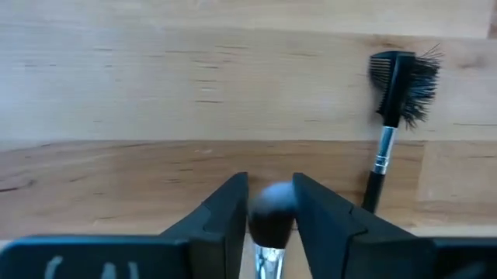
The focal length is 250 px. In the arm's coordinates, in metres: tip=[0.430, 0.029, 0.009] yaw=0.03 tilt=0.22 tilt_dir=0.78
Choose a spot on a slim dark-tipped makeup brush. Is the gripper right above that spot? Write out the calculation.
Slim dark-tipped makeup brush: at (271, 221)
Where the gripper would land: (273, 185)
Offset right in the image ≈ -0.004 m
Offset up in the image ≈ -0.010 m
Image right, in the arm's axes = (cos(yaw), sin(yaw)) = (cos(0.03), sin(0.03)) = (1.000, 0.030)
Image up, in the arm's axes = (-sin(yaw), cos(yaw)) = (-0.030, 1.000)
Move = offset right * image right + offset up * image up = -0.004 * (1.000, 0.030) + (-0.010) * (-0.030, 1.000) = (-0.004, -0.010) m
Target = tip + move = (0.430, 0.029) + (-0.004, -0.010) = (0.426, 0.019) m
Distance to move = sqrt((-0.004)^2 + (-0.010)^2) = 0.011 m
Lined up (within 0.02 m)? 0.011 < 0.02, so yes
